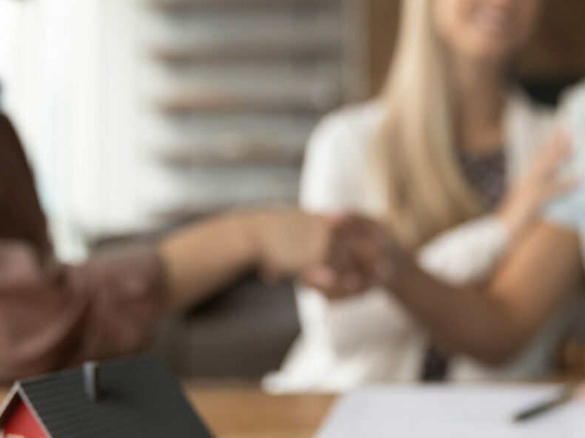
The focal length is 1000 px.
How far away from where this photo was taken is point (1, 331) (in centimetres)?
106

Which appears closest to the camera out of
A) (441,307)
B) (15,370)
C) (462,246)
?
(15,370)

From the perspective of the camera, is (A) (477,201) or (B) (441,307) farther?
(A) (477,201)

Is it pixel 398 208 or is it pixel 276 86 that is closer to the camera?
pixel 398 208

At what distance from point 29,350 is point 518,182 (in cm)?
109

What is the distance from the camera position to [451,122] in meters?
2.19

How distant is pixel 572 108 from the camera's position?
1.79 meters

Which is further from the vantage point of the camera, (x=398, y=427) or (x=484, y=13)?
(x=484, y=13)

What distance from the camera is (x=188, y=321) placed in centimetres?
322

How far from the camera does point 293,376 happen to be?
2032 mm

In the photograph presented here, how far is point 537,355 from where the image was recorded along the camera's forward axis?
5.72 feet

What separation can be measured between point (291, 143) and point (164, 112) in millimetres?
799

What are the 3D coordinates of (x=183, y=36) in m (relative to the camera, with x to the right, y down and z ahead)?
(-0.66, -1.11, 6.12)

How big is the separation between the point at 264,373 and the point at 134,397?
265 cm

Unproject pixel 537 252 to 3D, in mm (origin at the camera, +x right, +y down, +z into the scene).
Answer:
(407, 56, 1646)

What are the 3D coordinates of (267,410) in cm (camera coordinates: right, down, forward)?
(-2, 18, 96)

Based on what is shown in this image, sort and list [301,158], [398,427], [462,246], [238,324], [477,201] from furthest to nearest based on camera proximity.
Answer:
[301,158] > [238,324] > [477,201] > [462,246] > [398,427]

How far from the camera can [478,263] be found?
67.8 inches

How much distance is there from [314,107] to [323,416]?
203 inches

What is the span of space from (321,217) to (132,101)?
4.98 meters

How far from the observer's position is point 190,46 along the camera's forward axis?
604 cm

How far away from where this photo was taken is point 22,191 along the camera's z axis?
1.32 metres

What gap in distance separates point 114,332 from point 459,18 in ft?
4.55
